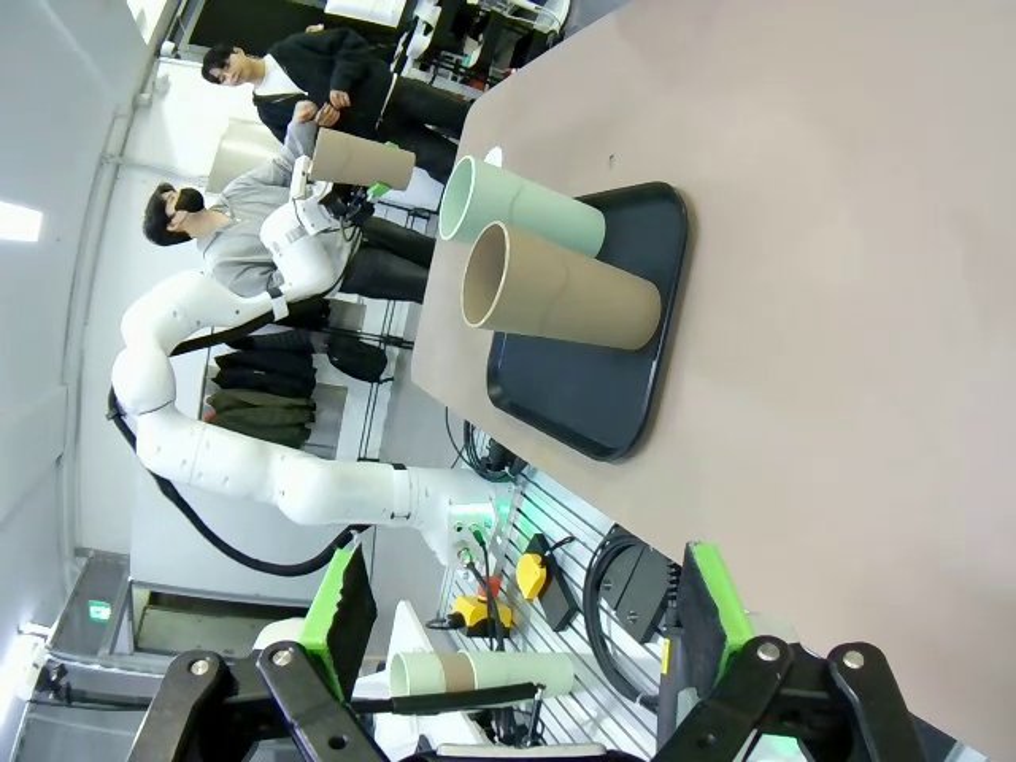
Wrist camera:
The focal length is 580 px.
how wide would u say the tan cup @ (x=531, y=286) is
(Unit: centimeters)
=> 7.2 cm.
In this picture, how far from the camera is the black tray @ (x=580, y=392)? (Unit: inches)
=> 23.2 in.
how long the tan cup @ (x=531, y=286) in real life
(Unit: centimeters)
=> 16.9 cm.
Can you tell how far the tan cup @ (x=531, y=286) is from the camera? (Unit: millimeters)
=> 423 mm.
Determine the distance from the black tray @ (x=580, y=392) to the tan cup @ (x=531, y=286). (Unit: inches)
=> 7.6 in.
